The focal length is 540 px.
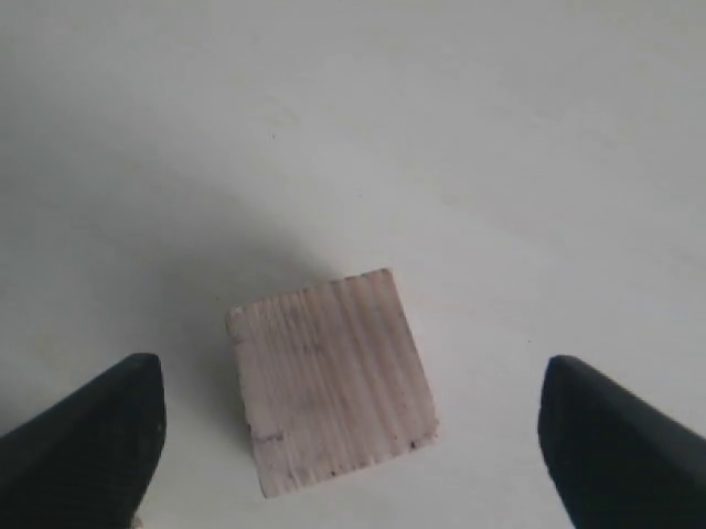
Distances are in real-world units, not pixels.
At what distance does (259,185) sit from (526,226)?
0.114 metres

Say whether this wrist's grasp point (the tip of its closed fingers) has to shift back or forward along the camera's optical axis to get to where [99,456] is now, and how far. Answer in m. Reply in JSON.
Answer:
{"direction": "back", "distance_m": 0.028}

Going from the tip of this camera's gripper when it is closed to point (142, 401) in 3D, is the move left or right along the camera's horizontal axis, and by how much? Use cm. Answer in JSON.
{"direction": "left", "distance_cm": 4.3}

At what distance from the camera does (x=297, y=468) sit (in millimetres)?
146

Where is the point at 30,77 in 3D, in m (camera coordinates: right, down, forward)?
(-0.136, -0.070, 0.233)

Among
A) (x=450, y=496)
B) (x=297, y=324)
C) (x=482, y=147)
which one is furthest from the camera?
(x=482, y=147)

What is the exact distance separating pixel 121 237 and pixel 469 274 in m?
0.139

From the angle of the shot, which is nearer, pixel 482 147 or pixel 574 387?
pixel 574 387

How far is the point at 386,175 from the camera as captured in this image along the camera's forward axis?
0.233 meters

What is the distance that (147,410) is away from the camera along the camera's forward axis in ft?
0.361

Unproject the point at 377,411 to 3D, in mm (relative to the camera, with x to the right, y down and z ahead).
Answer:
(7, 47, 151)

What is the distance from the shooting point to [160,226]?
21.7cm

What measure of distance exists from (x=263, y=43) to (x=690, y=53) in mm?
204

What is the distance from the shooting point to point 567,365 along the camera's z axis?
0.110 m

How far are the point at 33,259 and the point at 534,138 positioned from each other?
212 mm

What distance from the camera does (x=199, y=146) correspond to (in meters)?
0.230

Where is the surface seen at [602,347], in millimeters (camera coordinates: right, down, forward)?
(100, 42, 217)

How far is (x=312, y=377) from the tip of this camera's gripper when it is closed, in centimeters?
3.6

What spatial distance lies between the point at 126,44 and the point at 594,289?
0.742 ft

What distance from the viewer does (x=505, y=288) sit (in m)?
0.221

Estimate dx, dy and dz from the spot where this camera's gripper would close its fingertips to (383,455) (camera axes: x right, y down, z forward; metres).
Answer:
(0.007, 0.024, 0.027)

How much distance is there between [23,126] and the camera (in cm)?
22.6

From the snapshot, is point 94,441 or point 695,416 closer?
point 94,441

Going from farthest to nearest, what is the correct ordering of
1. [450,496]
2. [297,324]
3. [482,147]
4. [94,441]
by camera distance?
[482,147] → [450,496] → [297,324] → [94,441]

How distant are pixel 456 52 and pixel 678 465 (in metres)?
0.215

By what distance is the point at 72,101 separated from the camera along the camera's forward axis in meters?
0.231

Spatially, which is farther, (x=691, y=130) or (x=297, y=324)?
(x=691, y=130)
